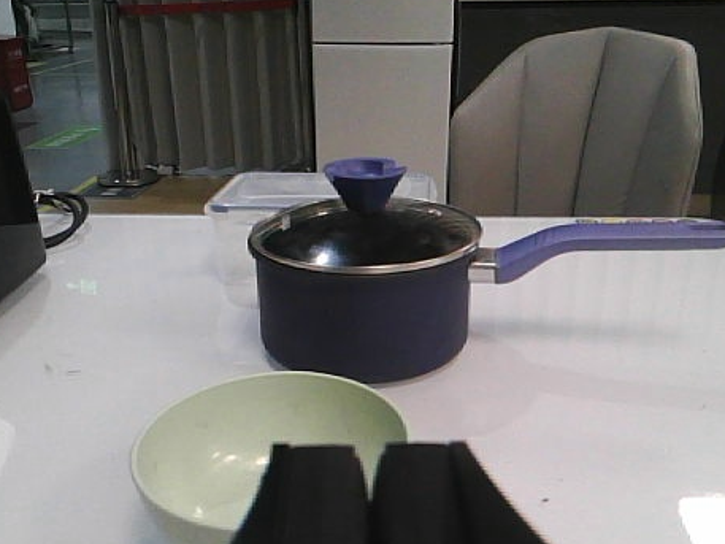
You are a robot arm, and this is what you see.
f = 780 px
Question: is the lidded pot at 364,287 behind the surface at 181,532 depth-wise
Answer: Yes

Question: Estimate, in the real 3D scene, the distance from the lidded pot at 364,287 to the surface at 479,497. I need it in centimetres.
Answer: Just about 40.6 cm.

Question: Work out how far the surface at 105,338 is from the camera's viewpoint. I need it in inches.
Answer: About 24.4 in from the camera.

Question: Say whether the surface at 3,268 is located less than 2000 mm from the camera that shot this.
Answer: Yes

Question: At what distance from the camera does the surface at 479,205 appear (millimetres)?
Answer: Somewhere near 1645 mm.

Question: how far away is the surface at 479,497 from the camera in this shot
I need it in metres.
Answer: Depth: 0.101 m.

